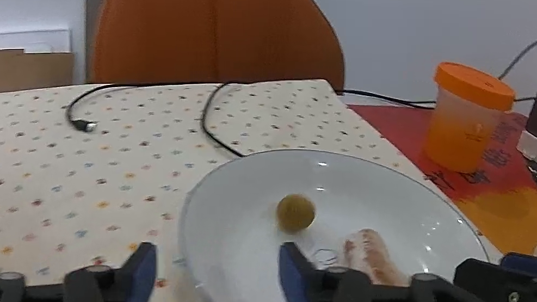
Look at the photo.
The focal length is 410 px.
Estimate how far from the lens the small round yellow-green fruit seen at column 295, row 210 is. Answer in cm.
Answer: 27 cm
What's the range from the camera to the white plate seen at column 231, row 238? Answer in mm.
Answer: 263 mm
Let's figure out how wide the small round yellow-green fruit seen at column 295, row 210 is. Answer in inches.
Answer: 1 in
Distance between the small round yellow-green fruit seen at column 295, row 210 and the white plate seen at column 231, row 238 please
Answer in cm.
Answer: 5 cm
